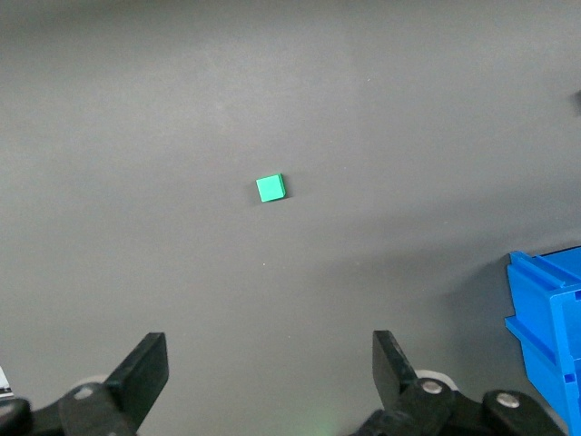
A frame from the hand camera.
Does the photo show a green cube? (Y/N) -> Y
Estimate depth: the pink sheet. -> The camera can't see the pink sheet from here.
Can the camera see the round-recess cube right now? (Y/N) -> N
